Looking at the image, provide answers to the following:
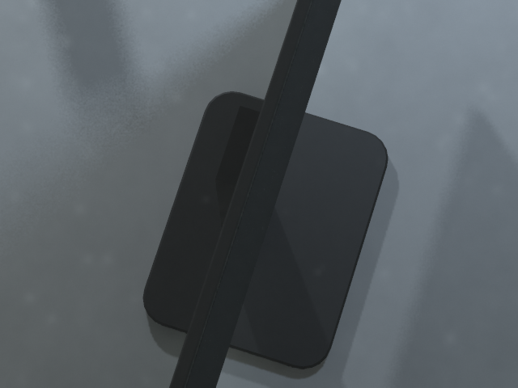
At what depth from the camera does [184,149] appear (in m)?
1.220

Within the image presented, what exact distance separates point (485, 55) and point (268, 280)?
28.7 centimetres

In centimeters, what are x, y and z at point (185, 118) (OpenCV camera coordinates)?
(-6.6, -6.8, 122.6)

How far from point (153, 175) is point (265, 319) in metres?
0.165

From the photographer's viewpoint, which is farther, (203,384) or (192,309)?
(192,309)

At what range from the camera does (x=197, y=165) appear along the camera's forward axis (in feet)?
3.960

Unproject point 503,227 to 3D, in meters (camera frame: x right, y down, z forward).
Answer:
(0.217, 0.030, 1.207)

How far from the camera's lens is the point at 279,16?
4.088 feet

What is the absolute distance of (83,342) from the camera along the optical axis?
1.185 m

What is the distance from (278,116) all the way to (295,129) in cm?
26.1

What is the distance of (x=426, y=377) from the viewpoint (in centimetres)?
118.0

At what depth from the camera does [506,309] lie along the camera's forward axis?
119.2 centimetres

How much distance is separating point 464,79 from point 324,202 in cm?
17.4

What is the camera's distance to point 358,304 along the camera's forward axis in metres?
1.192

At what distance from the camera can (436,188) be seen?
1214mm

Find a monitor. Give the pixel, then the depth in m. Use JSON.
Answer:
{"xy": [299, 227], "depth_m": 1.196}

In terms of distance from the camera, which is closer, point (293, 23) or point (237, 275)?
point (293, 23)

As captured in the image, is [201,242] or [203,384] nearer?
[203,384]
